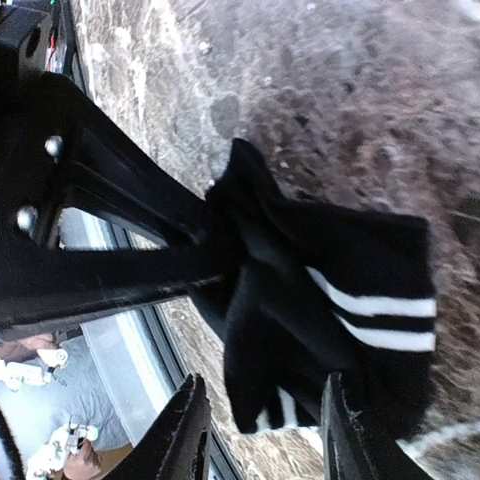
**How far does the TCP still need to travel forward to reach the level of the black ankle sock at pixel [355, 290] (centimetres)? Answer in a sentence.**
The forward distance from the fingertips along the gripper's axis to the black ankle sock at pixel [355, 290] is 0.7 cm.

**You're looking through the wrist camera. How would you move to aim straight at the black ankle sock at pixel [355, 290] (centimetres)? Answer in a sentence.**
In the plane at right angles to the fingers, the tool must move to align with the black ankle sock at pixel [355, 290] by 2.2 cm to the right and 4.0 cm up.

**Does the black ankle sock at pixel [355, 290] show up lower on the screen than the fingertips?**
No.

